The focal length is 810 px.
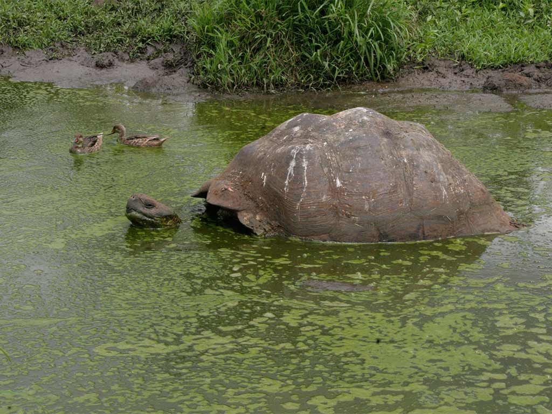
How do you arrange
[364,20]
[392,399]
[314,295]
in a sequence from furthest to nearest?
[364,20] → [314,295] → [392,399]

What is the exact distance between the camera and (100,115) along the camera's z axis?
8.30m

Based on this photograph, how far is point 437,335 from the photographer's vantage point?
3.89m

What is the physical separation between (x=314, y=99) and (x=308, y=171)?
4.07 meters

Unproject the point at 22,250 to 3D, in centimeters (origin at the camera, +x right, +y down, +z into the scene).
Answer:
(-153, 26, 489)

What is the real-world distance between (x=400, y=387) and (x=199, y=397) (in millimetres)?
848

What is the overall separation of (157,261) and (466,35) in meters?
6.56

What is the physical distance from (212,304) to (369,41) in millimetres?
5625

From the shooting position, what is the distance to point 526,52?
31.4 ft

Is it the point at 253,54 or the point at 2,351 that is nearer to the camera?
the point at 2,351

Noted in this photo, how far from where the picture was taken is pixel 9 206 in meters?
5.62

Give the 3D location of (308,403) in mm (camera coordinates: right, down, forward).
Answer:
(131, 801, 3297)

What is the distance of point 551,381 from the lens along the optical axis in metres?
3.48

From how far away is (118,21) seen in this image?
10.5 metres

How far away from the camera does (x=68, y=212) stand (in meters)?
5.52

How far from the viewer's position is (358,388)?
3.41 metres

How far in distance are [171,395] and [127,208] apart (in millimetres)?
2096

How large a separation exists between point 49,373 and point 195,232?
186cm

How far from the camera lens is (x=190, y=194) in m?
5.89

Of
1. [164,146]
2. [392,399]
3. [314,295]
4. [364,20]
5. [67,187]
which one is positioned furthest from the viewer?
[364,20]

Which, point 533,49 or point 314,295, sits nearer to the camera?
point 314,295

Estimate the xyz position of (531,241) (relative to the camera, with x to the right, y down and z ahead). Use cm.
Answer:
(160, 22, 504)
